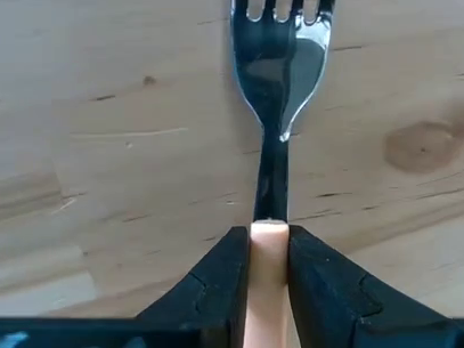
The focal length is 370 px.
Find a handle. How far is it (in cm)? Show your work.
Pixel: (270, 203)
Edges: (270, 218), (273, 132)
Apparent size = sqrt((273 - 270)^2 + (218 - 132)^2) = 86 px
True size: about 2.3 cm
Distance = focal length * true size / apparent size = 370 * 2.3 / 86 = 9.9 cm
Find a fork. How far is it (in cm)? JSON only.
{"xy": [277, 45], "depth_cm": 9.1}
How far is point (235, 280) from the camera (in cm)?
7.1
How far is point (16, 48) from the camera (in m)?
0.083
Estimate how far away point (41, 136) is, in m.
0.091
